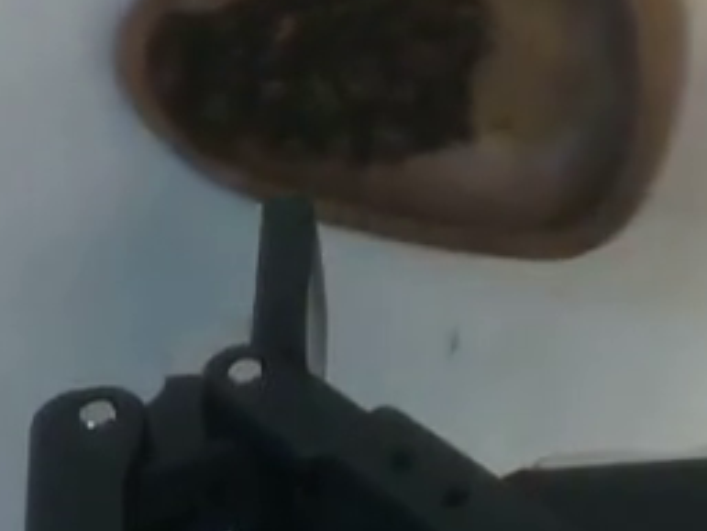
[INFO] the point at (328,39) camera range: 30.2 centimeters
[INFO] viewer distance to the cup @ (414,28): 29.8 centimeters
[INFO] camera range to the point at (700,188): 30.8 centimeters
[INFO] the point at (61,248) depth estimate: 33.6 centimeters
